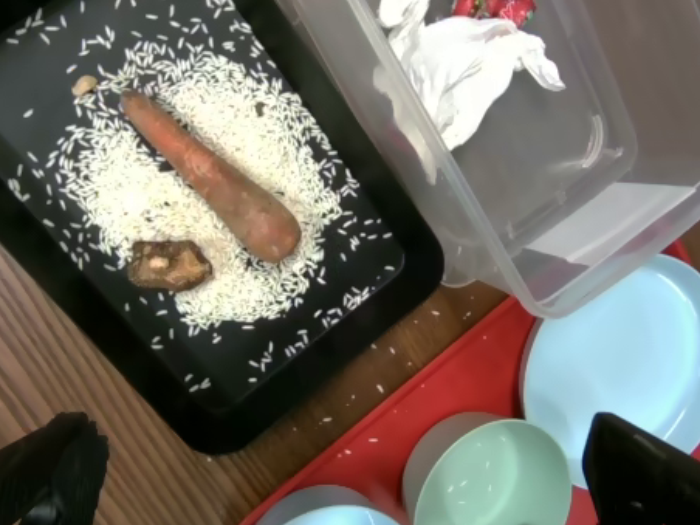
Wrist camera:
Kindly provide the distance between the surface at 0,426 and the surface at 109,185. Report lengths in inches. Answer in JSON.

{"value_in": 6.1}

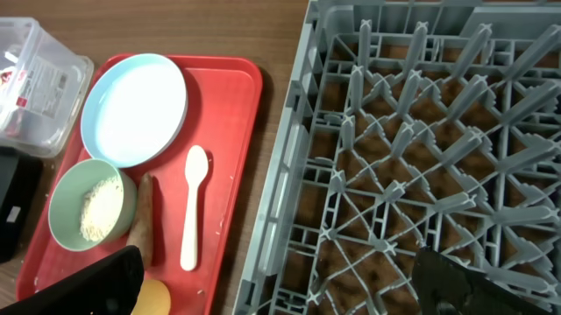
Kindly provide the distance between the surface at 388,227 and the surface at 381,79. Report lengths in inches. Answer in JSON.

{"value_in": 6.6}

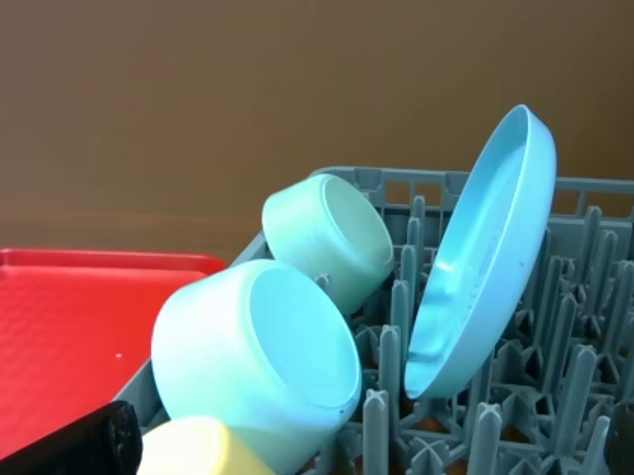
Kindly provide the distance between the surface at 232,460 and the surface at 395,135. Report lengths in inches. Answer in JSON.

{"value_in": 18.5}

